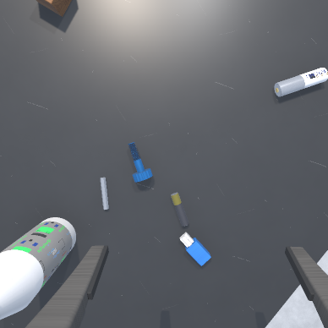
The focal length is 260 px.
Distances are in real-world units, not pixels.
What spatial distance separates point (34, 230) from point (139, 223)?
0.122 metres

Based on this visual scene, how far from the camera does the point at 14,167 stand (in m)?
0.339

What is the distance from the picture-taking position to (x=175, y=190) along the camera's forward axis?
1.126ft

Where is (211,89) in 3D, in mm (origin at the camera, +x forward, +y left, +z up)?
(327, -63, 97)

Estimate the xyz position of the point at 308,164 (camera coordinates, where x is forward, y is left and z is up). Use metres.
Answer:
(0.340, -0.200, -0.001)

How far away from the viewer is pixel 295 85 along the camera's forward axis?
309 millimetres

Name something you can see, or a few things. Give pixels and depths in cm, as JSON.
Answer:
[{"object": "battery", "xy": [179, 209], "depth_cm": 33.6}, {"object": "bottle", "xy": [9, 282], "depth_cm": 22.5}, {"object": "bolt", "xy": [139, 165], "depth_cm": 32.2}, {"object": "plug", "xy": [195, 249], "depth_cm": 33.8}]

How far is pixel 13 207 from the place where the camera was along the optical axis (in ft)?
1.132

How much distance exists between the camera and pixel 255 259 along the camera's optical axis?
35.6cm

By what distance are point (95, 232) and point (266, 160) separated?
248 mm

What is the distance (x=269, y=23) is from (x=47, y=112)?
30.7cm

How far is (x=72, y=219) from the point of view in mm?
347

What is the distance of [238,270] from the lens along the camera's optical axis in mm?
357

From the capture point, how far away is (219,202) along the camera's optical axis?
0.346 meters
